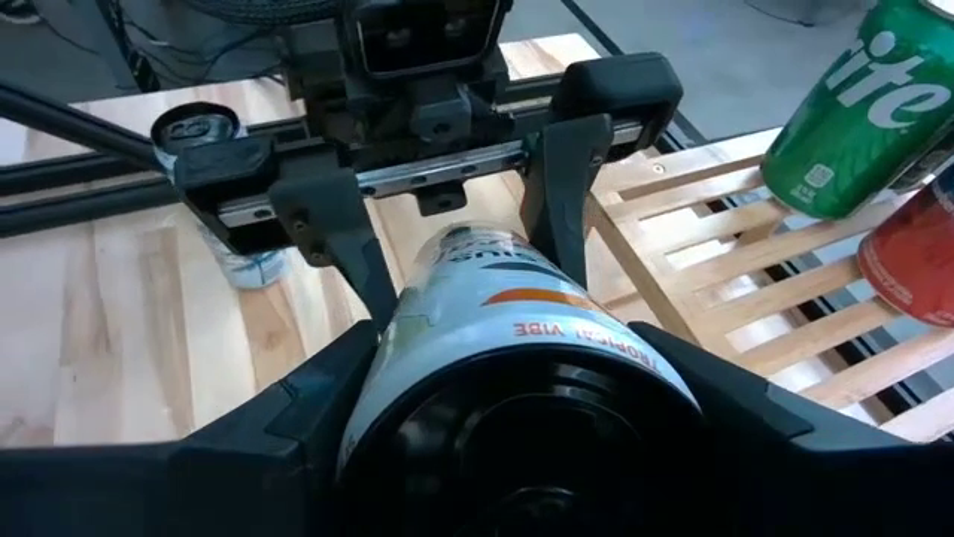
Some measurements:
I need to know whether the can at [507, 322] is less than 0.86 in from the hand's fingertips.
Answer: No.
